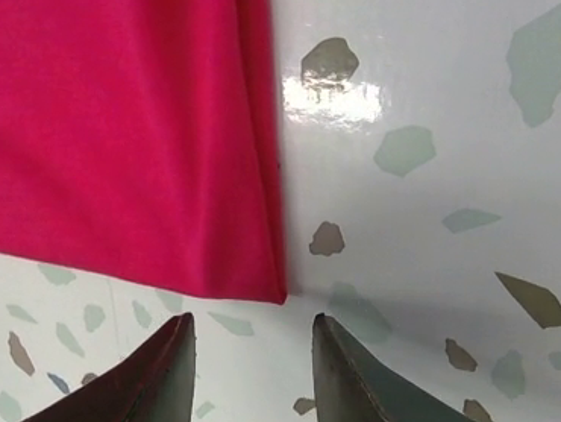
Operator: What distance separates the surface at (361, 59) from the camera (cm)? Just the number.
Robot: 13.3
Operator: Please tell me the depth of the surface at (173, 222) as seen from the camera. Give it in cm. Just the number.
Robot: 16.0
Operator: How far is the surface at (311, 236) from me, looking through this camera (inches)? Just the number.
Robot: 6.1
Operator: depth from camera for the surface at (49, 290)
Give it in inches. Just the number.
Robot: 8.4
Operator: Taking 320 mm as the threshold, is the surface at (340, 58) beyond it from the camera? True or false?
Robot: false
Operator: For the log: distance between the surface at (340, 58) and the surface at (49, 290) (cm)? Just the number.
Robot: 14.0
